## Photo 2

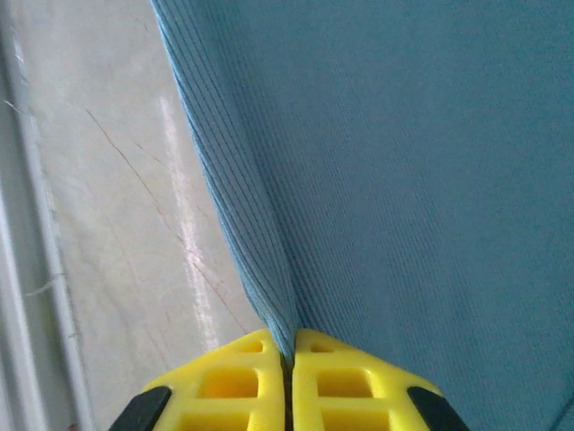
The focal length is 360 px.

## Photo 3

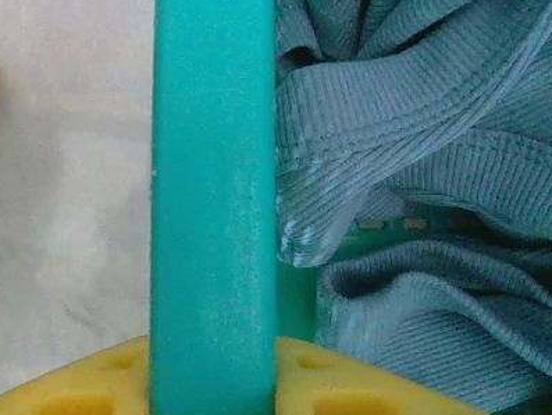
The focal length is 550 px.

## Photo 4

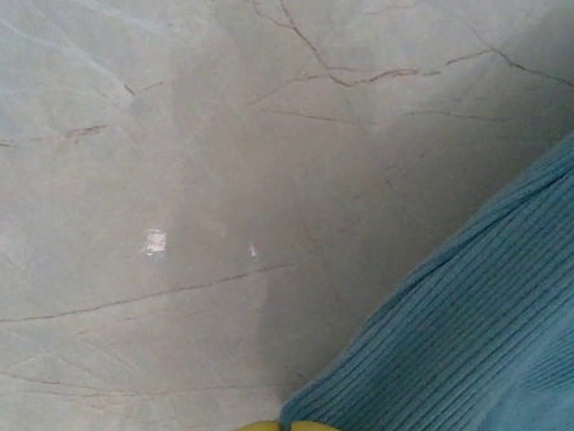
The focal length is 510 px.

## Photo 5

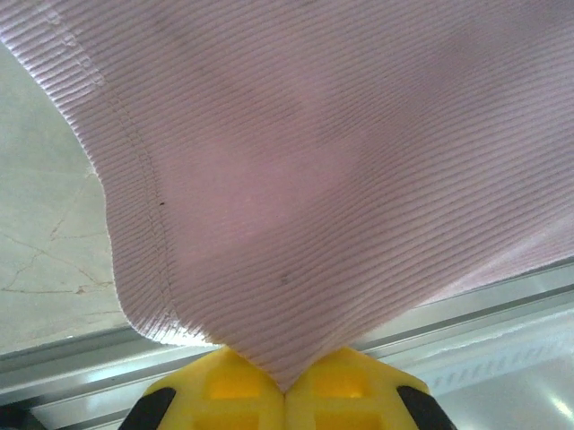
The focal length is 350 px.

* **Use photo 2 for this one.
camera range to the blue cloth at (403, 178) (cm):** 13
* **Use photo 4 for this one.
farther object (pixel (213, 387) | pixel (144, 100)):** pixel (213, 387)
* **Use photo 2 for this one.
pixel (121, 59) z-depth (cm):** 16
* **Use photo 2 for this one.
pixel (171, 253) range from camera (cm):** 16
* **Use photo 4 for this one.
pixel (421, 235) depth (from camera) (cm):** 14
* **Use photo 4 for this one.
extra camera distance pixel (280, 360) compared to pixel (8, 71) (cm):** 4
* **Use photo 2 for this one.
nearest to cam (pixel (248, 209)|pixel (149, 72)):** pixel (248, 209)
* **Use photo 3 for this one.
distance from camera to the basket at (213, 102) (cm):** 7
